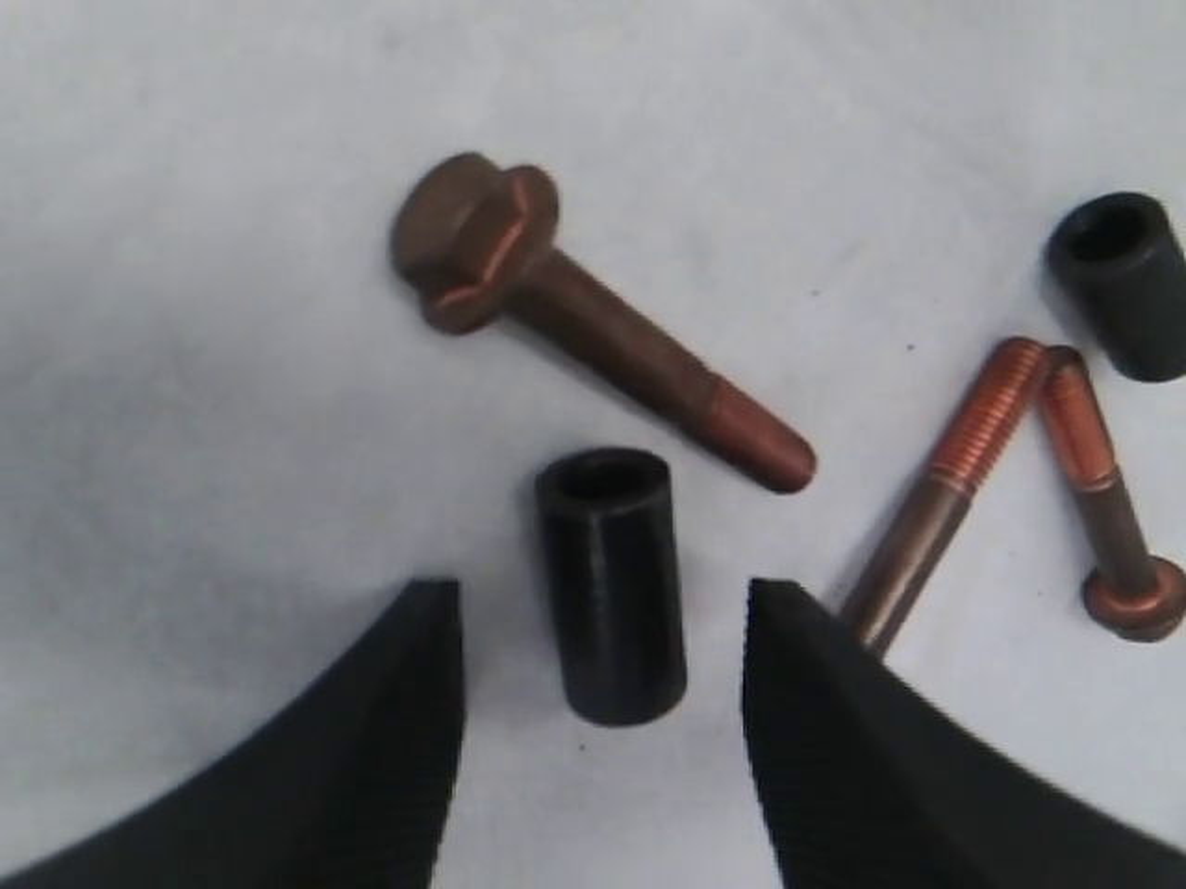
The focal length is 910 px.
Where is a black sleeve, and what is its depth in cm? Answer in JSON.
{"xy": [612, 586], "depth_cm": 11.1}
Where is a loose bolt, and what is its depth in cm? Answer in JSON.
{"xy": [593, 325], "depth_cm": 10.4}
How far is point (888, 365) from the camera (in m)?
0.144
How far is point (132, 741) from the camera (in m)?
0.105
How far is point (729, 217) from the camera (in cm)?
12.3
